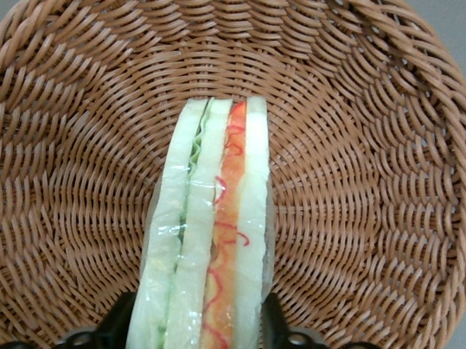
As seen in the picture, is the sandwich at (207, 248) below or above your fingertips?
The sandwich at (207, 248) appears above the fingertips in the picture.
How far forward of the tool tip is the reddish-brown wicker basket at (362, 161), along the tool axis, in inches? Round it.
Around 2 in to go.
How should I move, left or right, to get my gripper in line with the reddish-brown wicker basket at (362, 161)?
Right, judging by the image.
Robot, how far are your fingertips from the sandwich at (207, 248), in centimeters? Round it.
Estimated at 4 cm.
